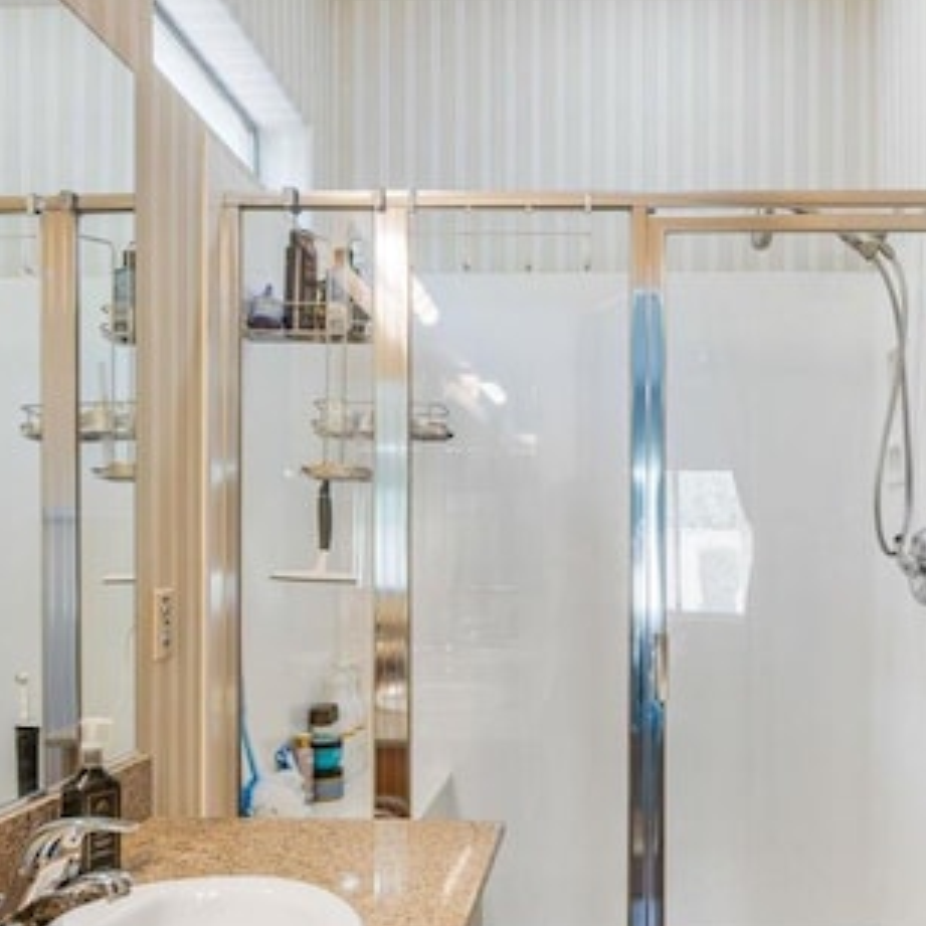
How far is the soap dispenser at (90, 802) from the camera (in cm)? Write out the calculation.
Edge pixels: (90, 719), (90, 871)
Actual span: about 20.6 cm
Span in the image = 871 - 719 = 152 px
Focal length: about 900 px
Distance = focal length * actual span / span in the image = 900 * 20.6 / 152 = 122.0 cm
